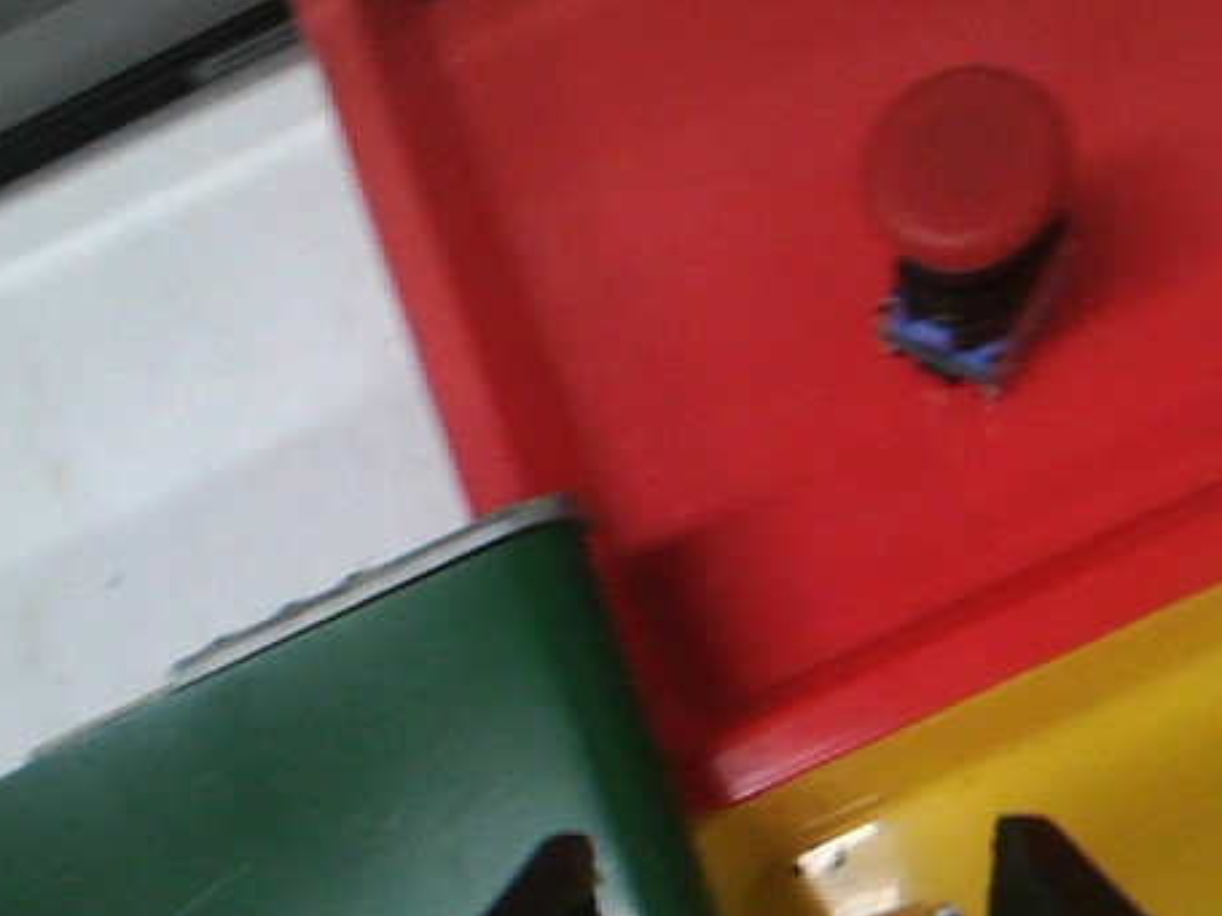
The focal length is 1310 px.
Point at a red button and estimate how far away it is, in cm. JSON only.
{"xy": [968, 162], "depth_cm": 23.6}
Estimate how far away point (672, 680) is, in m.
0.295
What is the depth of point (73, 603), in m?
0.330
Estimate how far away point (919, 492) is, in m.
0.296
